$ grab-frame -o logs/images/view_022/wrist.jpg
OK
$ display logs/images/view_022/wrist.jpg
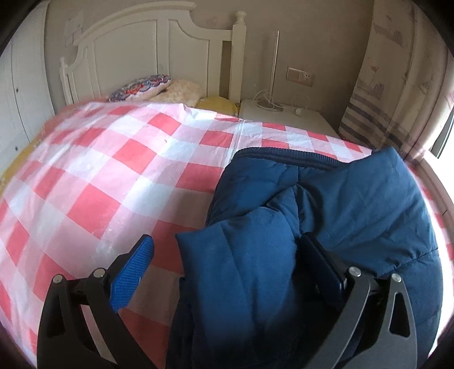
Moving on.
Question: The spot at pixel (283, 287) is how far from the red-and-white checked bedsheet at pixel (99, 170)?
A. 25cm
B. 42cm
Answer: A.

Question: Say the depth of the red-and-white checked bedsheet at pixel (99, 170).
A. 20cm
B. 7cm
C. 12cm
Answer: A.

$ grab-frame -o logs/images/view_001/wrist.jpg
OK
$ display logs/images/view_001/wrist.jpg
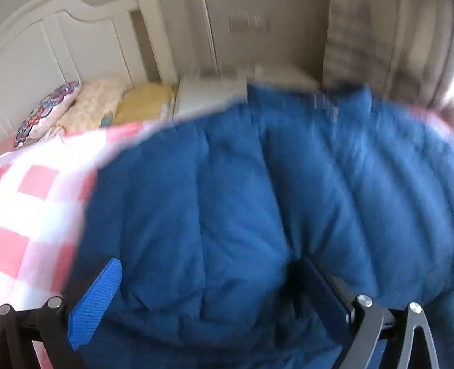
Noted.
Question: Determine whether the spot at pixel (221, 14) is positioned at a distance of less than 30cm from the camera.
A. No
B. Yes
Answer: A.

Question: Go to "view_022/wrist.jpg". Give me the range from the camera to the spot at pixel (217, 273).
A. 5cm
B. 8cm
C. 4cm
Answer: B.

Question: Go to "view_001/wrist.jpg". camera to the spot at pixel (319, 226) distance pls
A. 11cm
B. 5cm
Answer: A.

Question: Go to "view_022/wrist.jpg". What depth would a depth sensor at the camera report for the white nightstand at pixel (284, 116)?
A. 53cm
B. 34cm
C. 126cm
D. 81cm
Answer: D.

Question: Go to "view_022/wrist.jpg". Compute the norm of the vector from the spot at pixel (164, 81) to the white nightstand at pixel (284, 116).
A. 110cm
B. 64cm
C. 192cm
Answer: B.

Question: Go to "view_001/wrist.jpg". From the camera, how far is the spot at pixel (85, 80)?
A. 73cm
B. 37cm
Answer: A.

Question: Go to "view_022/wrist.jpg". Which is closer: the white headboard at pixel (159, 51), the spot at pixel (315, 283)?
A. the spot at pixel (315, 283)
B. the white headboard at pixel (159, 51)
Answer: A.

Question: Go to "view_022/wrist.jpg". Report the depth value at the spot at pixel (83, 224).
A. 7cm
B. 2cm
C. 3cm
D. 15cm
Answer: D.

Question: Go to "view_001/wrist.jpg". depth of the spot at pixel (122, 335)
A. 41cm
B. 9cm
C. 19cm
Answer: B.

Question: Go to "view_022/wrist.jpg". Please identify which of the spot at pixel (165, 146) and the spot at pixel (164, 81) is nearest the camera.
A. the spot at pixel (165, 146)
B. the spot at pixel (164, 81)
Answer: A.

